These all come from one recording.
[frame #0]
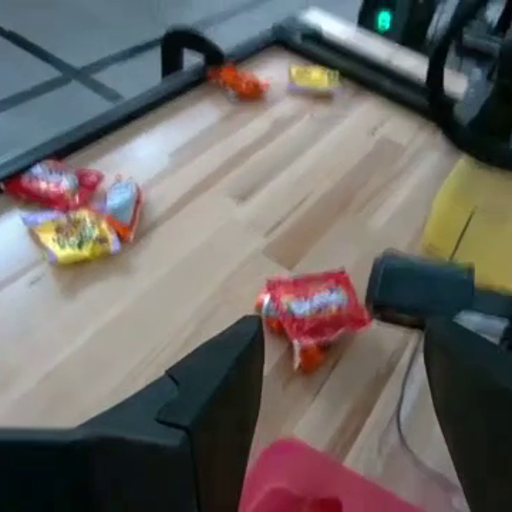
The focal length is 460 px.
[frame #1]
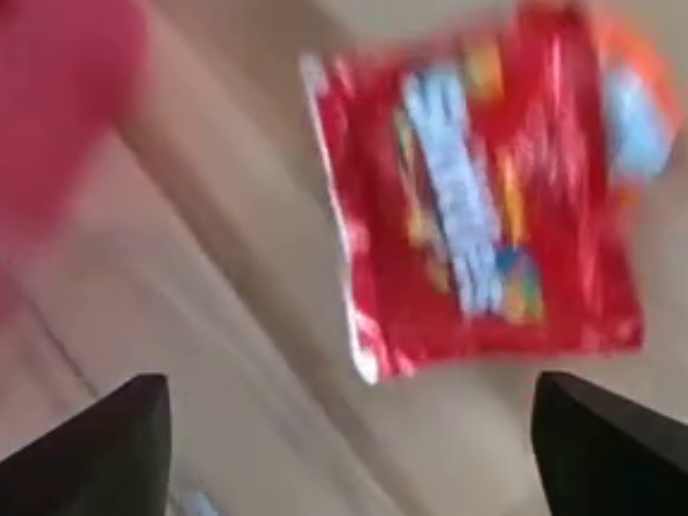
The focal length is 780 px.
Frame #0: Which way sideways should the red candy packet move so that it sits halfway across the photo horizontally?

Right

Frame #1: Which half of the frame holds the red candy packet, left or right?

Right

